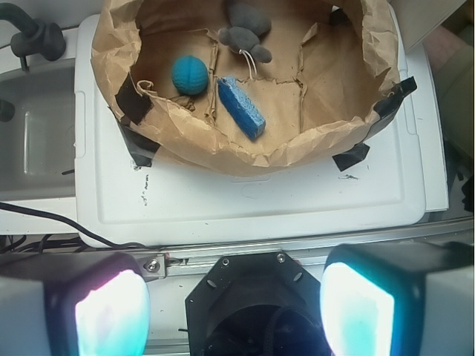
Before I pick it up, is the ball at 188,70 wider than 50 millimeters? No
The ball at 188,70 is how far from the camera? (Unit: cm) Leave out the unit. 27
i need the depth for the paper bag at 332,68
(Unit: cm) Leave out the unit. 29
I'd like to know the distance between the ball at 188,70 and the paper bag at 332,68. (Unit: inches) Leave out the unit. 7
